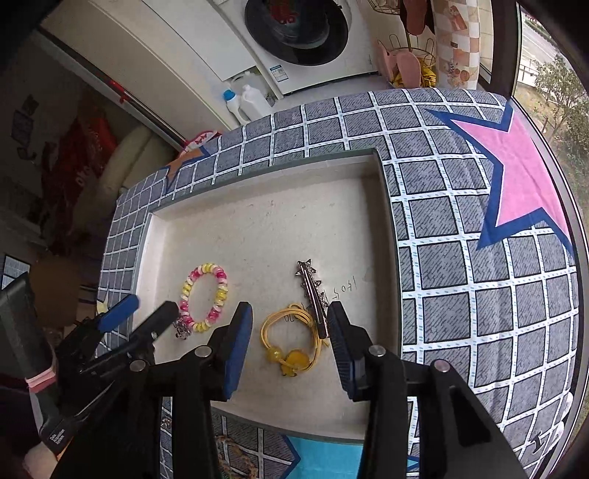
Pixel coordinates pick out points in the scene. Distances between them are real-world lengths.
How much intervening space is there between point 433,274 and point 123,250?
18.48 inches

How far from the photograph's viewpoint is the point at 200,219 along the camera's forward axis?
0.843 ft

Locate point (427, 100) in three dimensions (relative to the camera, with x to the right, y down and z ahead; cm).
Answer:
(15.5, -16.7, 17.4)

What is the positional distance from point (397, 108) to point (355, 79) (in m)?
1.123

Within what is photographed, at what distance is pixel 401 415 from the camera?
4.4cm

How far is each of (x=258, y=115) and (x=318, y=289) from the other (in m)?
1.183

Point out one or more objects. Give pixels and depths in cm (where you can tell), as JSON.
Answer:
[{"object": "silver star hair clip", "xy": [313, 295], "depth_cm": 16.4}, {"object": "yellow cord hair tie", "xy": [291, 337]}]

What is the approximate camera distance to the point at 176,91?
0.735 meters

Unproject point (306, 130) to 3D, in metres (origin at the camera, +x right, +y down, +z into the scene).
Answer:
(0.020, -0.136, 0.230)

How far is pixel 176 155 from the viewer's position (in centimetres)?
124.9

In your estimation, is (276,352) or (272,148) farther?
(272,148)

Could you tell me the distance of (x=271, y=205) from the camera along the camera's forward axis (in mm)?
216

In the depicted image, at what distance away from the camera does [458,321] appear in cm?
12.1

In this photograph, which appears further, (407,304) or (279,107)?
(279,107)

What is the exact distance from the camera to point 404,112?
0.183m

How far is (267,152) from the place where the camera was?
245 millimetres

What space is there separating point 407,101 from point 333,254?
7.61 inches

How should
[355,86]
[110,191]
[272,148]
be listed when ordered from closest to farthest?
1. [272,148]
2. [110,191]
3. [355,86]
